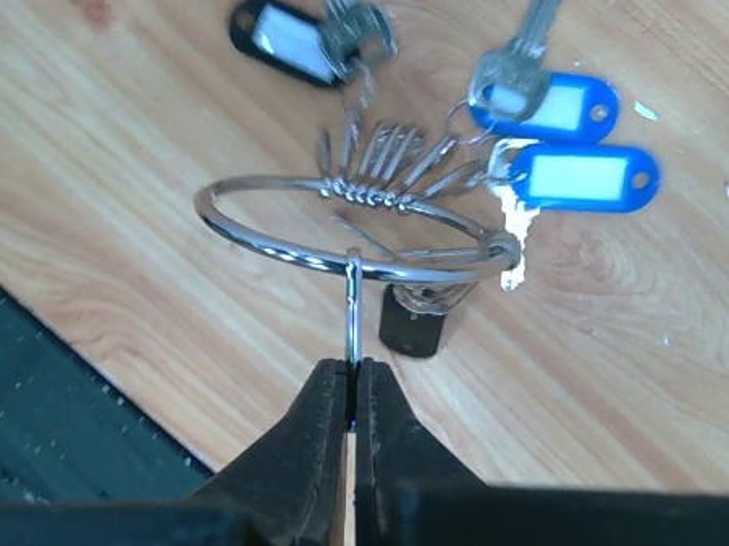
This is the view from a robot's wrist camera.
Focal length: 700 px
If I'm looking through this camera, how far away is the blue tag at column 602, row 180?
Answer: Approx. 231 mm.
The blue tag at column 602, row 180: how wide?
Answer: Approx. 21 mm.
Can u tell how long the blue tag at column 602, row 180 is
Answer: Approx. 49 mm.
